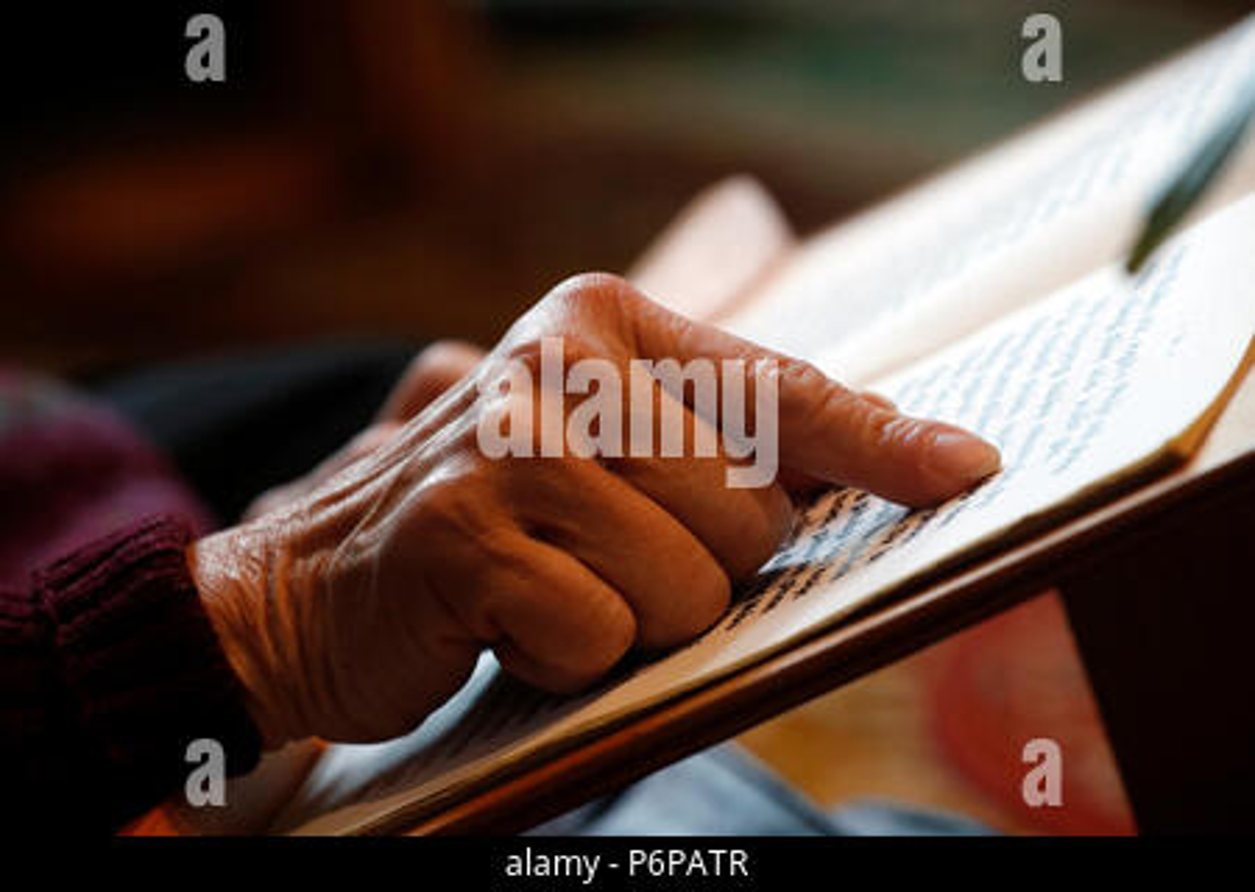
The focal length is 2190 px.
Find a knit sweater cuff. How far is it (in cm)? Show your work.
Position in the image: (143, 659)
Opposite edges: (101, 542), (185, 776)
Size in the image = sqrt((185 - 101)**2 + (776 - 542)**2) = 249 px
True size ~ 7.0 cm
Depth = focal length * true size / size in the image = 2190 * 7.0 / 249 = 61.6 cm
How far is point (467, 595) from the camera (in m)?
0.563
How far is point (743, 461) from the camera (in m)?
0.572
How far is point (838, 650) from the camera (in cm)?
51.2
